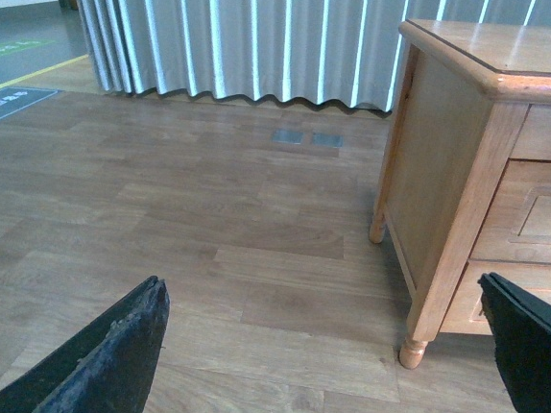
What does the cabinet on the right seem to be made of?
It seems to be made of wood.
Please determine how far apart the spot at (335, 376) and the spot seen at (3, 103) are. Give it in centimetres.
200.8 centimeters.
From this vantage point, how far off is the spot seen at (3, 103)? Give it in centimetres.
185.1 centimeters.
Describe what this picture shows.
A wooden cabinet with drawers stands on a wood-look floor in front of a pale corrugated or pleated surface, with two dark gripper fingers at the lower edges.
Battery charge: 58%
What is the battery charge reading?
The battery charge is 58%.
how far is it the spot at (14, 174) to the spot at (304, 160)
Give it in centimetres.
96.7 centimeters.
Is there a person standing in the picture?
No, nobody is visible.
Judging by depth only, is the spot at (335, 376) nearer to the viewer than the spot at (268, 94)? (Y/N)
Y.
